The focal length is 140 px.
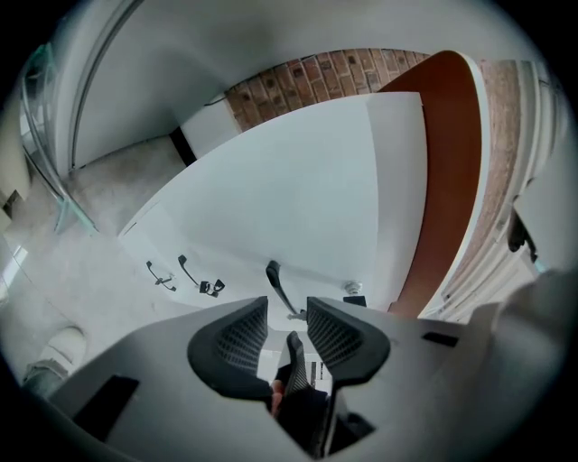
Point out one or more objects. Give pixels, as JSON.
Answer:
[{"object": "brown panel", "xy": [452, 162]}, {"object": "black drawer handle", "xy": [276, 287]}]

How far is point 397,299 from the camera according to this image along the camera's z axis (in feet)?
0.691

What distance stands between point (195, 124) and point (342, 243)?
2.608ft

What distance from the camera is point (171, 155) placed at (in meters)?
0.506

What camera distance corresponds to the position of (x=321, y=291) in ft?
0.458

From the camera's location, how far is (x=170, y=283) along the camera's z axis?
304 mm

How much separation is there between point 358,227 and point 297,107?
24.70 inches

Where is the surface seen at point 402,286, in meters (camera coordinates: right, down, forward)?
(0.197, 0.096, 0.189)

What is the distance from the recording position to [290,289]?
0.148 meters

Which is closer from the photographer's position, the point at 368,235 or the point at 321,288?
the point at 368,235

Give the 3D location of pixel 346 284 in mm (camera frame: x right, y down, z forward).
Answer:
(58, 54, 128)

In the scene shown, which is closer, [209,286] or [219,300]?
[209,286]

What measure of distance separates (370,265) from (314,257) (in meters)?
0.053

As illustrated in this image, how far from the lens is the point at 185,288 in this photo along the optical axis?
29.5 cm

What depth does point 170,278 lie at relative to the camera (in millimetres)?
263

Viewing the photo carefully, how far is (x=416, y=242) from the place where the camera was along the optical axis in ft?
0.459

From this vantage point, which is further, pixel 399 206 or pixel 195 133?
pixel 195 133

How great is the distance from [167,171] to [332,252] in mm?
781
